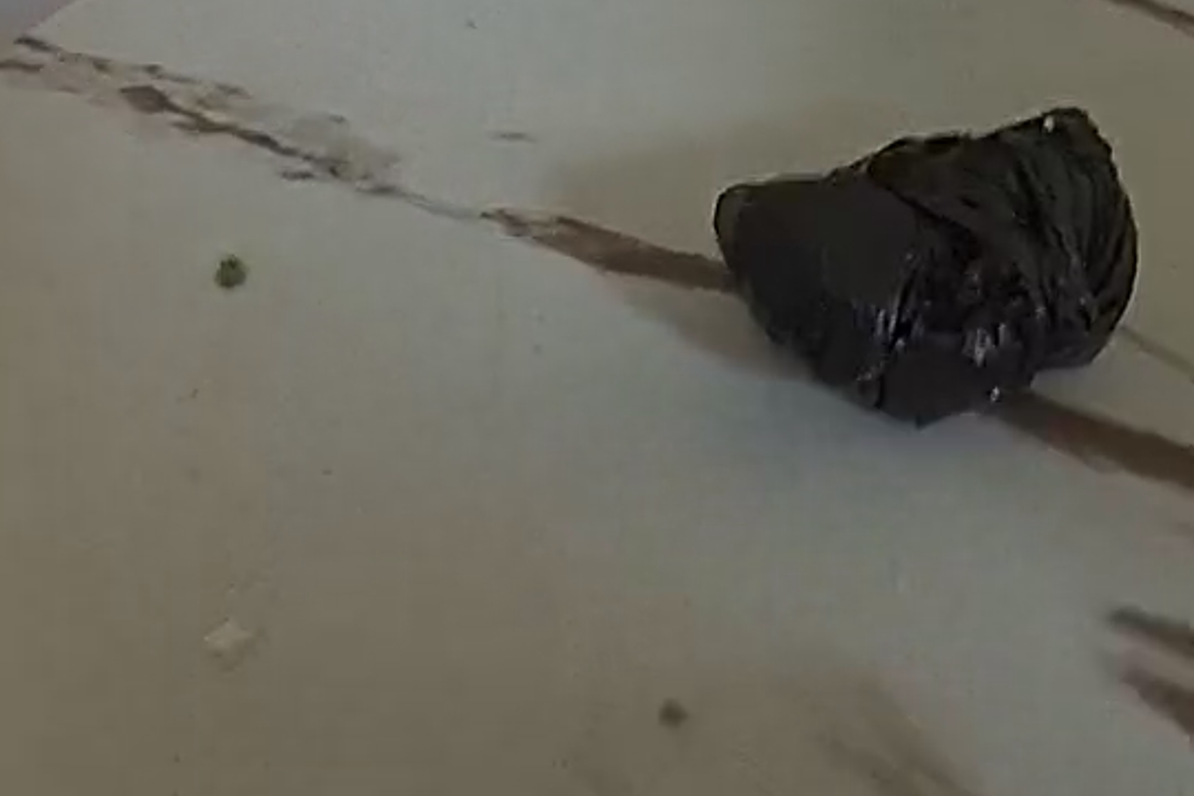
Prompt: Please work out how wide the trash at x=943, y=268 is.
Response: approximately 3.8 centimetres

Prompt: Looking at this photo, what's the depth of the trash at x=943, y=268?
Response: approximately 18.3 centimetres

